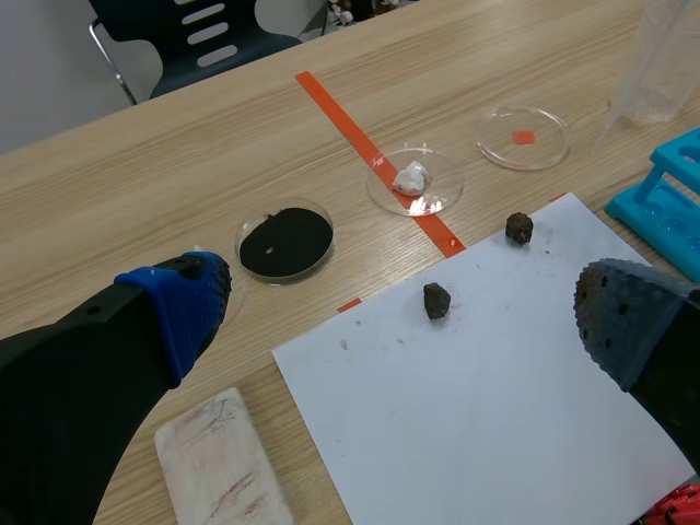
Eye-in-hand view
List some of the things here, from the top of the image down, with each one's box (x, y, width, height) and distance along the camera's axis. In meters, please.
- black chair: [90, 0, 211, 104]; 0.960 m
- clear plastic beaker: [612, 0, 88, 122]; 0.399 m
- orange tape strip: [296, 71, 169, 186]; 0.387 m
- clear petri dish: [475, 106, 96, 65]; 0.444 m
- red plastic object: [513, 130, 23, 15]; 0.443 m
- clear petri dish: [366, 143, 98, 74]; 0.416 m
- white rock: [393, 161, 36, 35]; 0.402 m
- white paper sheet: [273, 195, 419, 330]; 0.304 m
- clear petri dish: [234, 198, 100, 86]; 0.387 m
- dark brown rock: [505, 212, 28, 33]; 0.359 m
- dark brown rock: [423, 282, 28, 37]; 0.326 m

